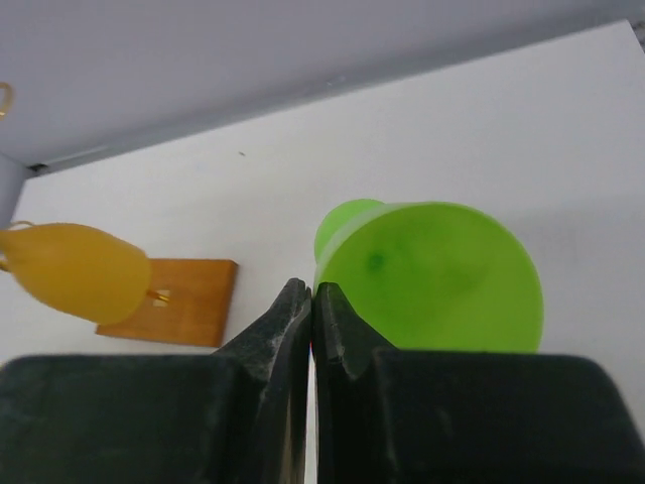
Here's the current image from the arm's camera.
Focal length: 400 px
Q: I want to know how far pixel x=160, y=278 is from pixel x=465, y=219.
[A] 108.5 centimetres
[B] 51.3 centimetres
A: [B] 51.3 centimetres
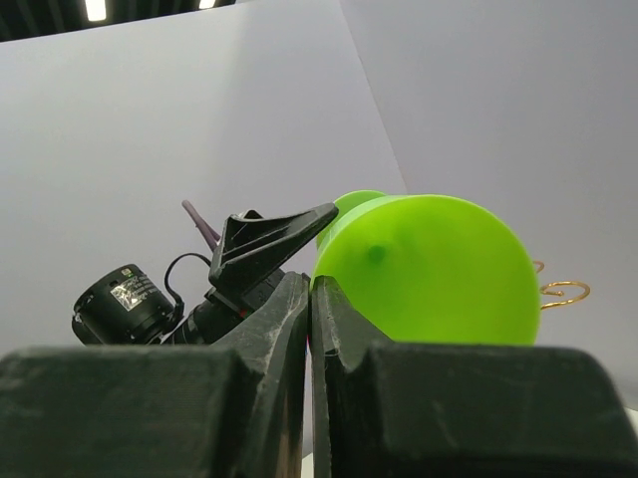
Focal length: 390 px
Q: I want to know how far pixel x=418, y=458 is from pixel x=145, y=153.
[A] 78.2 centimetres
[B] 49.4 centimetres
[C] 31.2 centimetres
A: [A] 78.2 centimetres
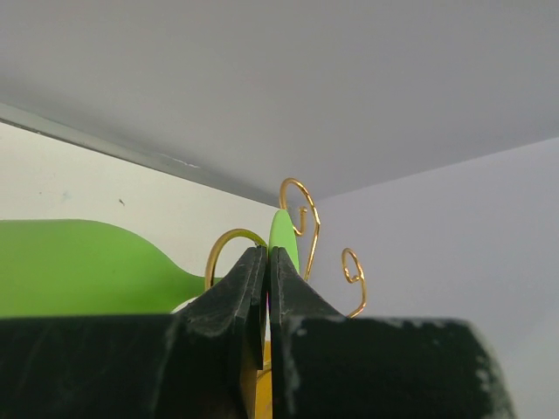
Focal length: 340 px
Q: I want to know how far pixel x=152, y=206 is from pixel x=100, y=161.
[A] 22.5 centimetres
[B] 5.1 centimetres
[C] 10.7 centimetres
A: [C] 10.7 centimetres
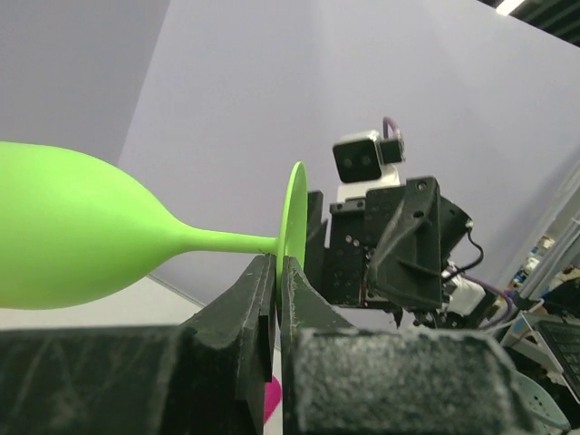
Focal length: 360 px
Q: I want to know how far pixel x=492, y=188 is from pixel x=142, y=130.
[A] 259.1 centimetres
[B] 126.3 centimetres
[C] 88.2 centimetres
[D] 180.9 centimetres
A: [C] 88.2 centimetres
